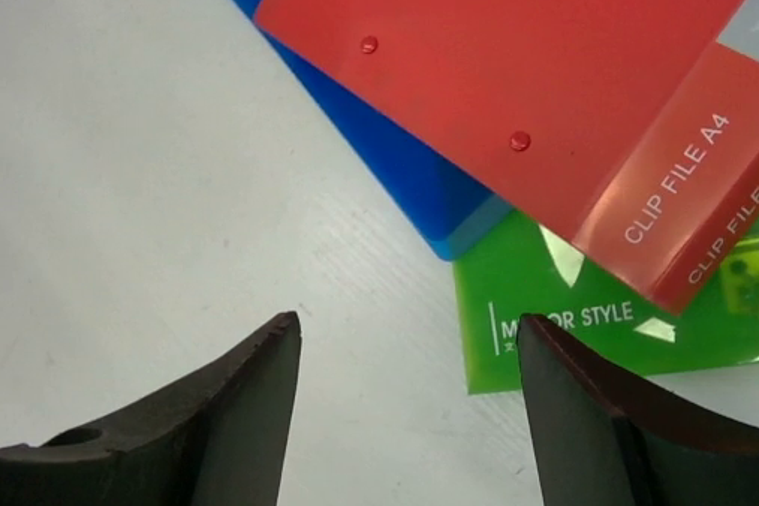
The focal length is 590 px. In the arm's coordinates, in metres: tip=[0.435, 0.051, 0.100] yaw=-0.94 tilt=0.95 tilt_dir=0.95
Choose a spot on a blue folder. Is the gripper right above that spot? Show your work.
Blue folder: at (448, 205)
Spot straight below the gripper: (514, 302)
Offset right in the image: about -0.030 m
Offset up in the image: about 0.043 m
Image right, in the arm's axes = (cos(yaw), sin(yaw)) = (cos(-0.94), sin(-0.94)) = (0.590, -0.808)
Image up, in the arm's axes = (-sin(yaw), cos(yaw)) = (0.808, 0.590)
Move = offset right * image right + offset up * image up = -0.030 * (0.590, -0.808) + 0.043 * (0.808, 0.590) = (0.017, 0.050) m
Target = tip + move = (0.435, 0.051) + (0.017, 0.050) = (0.452, 0.101) m
Length of the move = sqrt(0.017^2 + 0.050^2) = 0.053 m
Lined up (within 0.02 m)? 0.053 >= 0.02, so no
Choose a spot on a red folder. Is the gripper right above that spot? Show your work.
Red folder: at (529, 21)
Spot straight below the gripper: (514, 302)
Offset right in the image: about 0.012 m
Offset up in the image: about 0.114 m
Image right, in the arm's axes = (cos(yaw), sin(yaw)) = (cos(-0.94), sin(-0.94)) = (0.590, -0.808)
Image up, in the arm's axes = (-sin(yaw), cos(yaw)) = (0.808, 0.590)
Move = offset right * image right + offset up * image up = 0.012 * (0.590, -0.808) + 0.114 * (0.808, 0.590) = (0.099, 0.058) m
Target = tip + move = (0.435, 0.051) + (0.099, 0.058) = (0.534, 0.109) m
Length of the move = sqrt(0.099^2 + 0.058^2) = 0.115 m
Lined up (within 0.02 m)? 0.115 >= 0.02, so no
